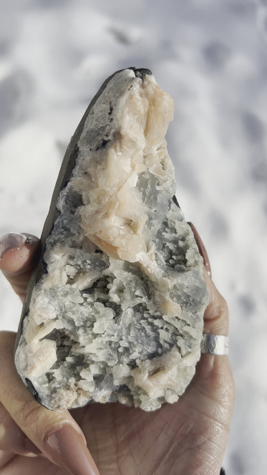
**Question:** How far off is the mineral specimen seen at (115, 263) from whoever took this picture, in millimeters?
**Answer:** 205 mm from the camera.

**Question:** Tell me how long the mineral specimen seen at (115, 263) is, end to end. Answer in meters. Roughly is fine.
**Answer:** About 0.12 m.

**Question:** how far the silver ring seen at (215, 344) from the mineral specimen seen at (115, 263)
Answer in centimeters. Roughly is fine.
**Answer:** About 8 cm apart.

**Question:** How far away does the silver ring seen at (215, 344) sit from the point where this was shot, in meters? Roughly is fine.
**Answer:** Maybe 0.26 m.

